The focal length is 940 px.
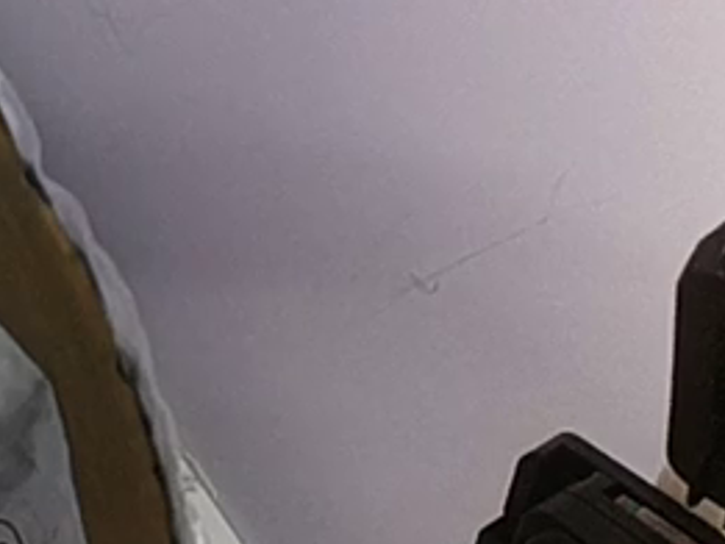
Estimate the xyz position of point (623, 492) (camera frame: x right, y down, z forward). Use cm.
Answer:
(5.2, 4.2, 17.6)

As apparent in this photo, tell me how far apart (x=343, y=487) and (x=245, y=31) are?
31.3 cm

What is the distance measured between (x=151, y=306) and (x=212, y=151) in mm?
120

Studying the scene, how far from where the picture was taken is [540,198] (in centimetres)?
57.0

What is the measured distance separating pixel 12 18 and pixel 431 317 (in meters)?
0.371

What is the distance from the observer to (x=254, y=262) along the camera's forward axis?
0.624 meters

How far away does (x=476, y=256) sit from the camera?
0.586 meters

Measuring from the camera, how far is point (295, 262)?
61.6 cm

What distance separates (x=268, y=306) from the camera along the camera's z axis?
62.6cm

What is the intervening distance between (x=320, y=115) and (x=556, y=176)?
154 mm

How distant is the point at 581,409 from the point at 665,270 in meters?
0.102

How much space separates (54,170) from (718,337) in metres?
0.604

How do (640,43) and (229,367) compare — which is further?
(229,367)

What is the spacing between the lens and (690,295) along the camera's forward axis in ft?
0.380

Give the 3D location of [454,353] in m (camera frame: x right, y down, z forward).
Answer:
(0.059, 0.052, 0.600)

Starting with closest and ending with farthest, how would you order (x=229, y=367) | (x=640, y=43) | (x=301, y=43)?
1. (x=640, y=43)
2. (x=301, y=43)
3. (x=229, y=367)

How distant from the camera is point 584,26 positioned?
54.5 centimetres

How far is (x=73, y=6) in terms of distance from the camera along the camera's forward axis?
2.050 ft

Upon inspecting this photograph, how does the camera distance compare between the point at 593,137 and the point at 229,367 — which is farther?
the point at 229,367

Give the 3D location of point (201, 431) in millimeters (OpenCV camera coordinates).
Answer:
(-114, 114, 655)

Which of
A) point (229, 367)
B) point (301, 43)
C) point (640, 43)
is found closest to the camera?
point (640, 43)

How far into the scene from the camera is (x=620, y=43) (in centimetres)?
54.1
